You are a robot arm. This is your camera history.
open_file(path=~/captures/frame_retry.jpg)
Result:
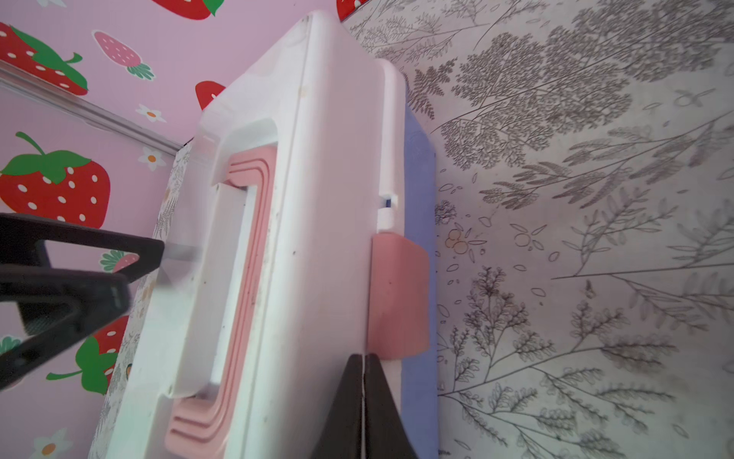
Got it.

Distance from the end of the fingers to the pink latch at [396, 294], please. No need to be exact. 3cm
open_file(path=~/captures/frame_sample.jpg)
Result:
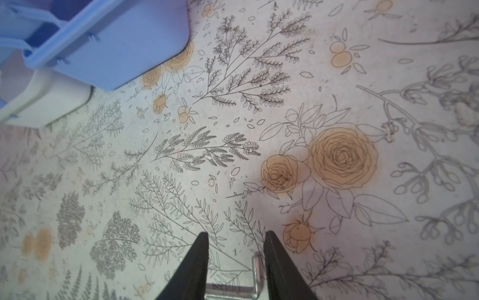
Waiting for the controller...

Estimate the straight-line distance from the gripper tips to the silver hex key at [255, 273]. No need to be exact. 4cm
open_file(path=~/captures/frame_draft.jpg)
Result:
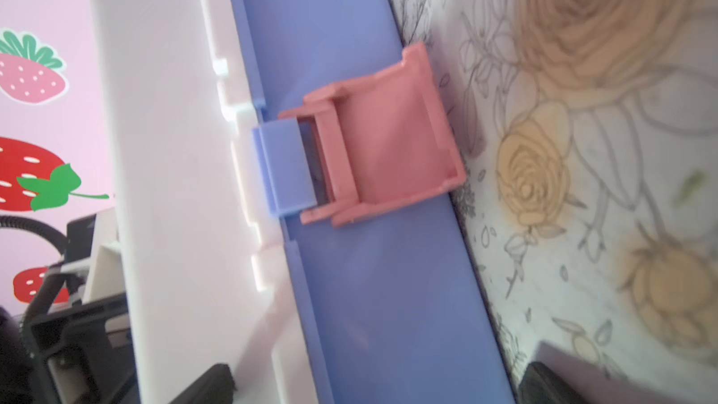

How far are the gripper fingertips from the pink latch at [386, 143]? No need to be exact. 7cm
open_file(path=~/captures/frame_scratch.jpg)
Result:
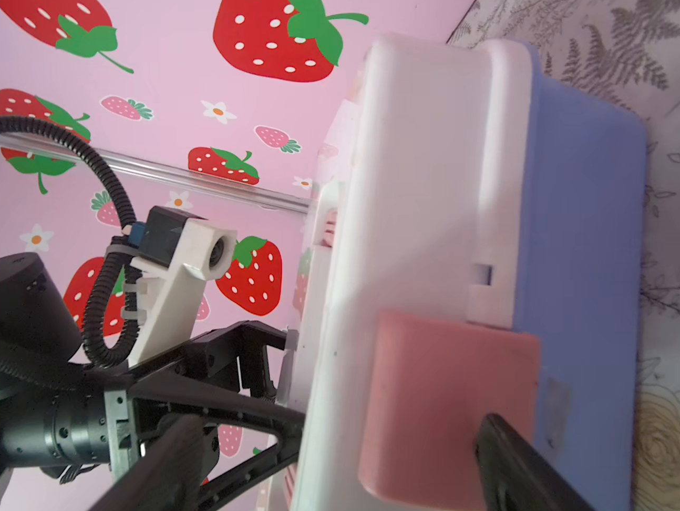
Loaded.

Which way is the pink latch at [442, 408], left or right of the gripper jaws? Right
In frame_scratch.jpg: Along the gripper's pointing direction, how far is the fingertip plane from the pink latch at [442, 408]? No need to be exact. 1cm
